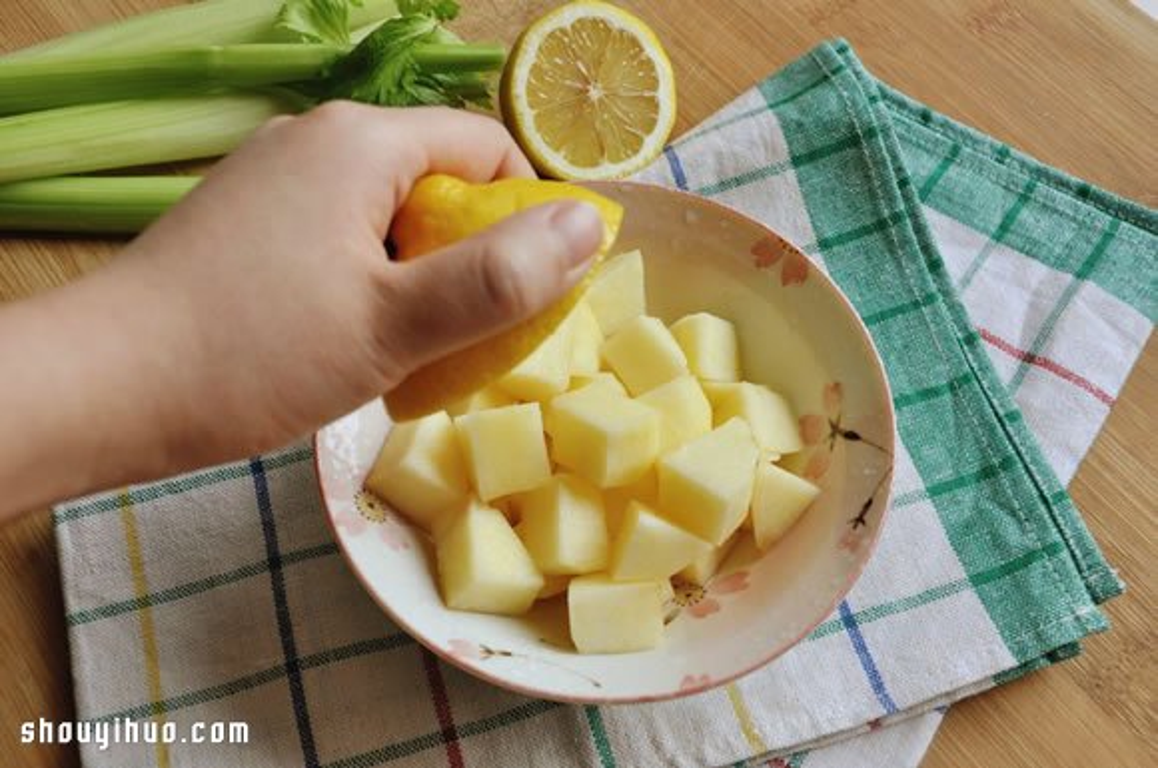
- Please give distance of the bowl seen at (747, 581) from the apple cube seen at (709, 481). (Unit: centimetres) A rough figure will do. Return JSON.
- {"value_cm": 5}
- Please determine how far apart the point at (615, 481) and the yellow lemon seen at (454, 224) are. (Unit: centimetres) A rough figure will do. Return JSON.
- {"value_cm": 10}
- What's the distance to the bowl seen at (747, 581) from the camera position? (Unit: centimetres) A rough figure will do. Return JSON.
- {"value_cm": 57}
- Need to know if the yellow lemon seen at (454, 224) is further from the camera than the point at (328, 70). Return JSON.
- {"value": false}
